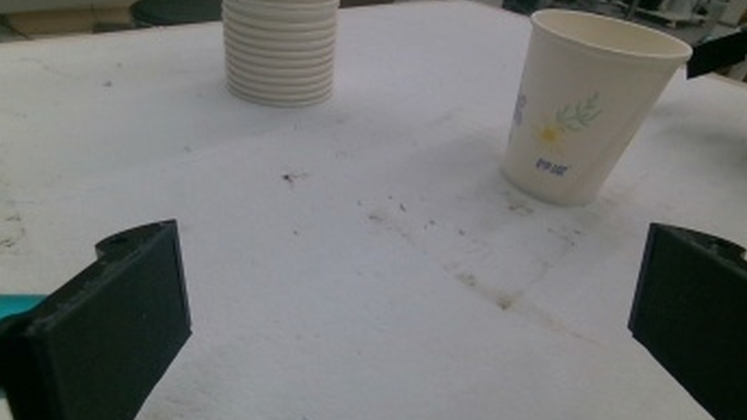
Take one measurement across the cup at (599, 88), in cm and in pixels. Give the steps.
True span ≈ 9.8 cm
Opposite edges: (576, 205), (613, 20)
Span in the image = √((613 - 576)² + (205 - 20)²) = 189 px
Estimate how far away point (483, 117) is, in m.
0.34
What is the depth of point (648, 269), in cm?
9.4
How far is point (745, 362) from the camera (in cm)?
7.0
